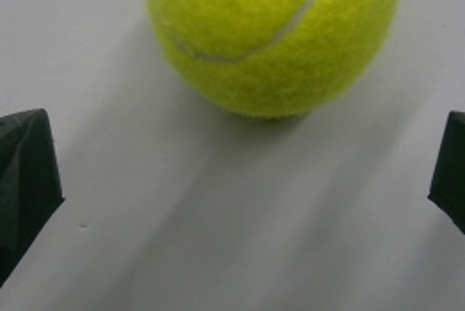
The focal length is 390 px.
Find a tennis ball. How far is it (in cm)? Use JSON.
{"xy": [272, 4], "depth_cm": 7.9}
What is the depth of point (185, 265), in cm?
11.9
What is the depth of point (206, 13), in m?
0.08
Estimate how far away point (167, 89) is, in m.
0.14
